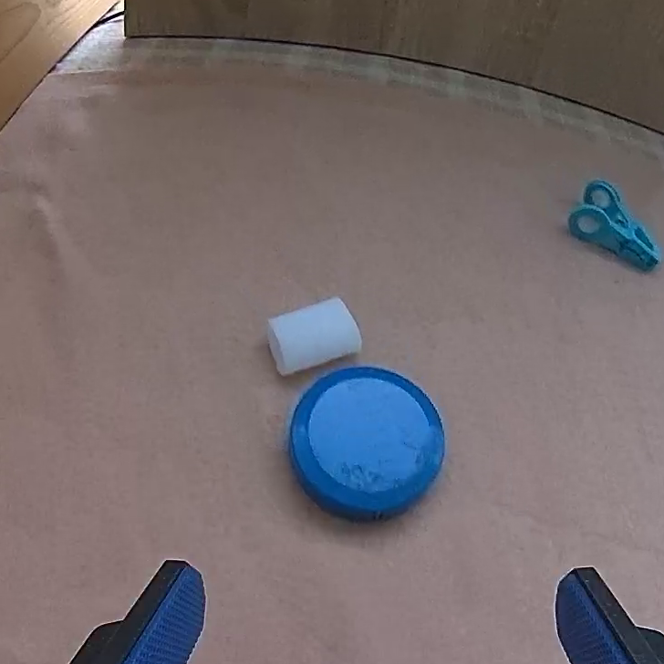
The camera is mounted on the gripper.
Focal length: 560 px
<question>With left and right reversed by mistake, which of the white eraser-like block near 315,334 or the teal clip would be picked as 'the one on the left'?
A: the white eraser-like block
B: the teal clip</question>
<answer>B: the teal clip</answer>
<question>If the teal clip is handed over to where the blue round lid sits, which way does it travel in the image, left or right?
A: left
B: right</question>
<answer>A: left</answer>
<question>If y increases upward from the bottom of the image, is the y of the white eraser-like block near 315,334 minus the y of the blue round lid positive or negative?
A: positive
B: negative</question>
<answer>A: positive</answer>
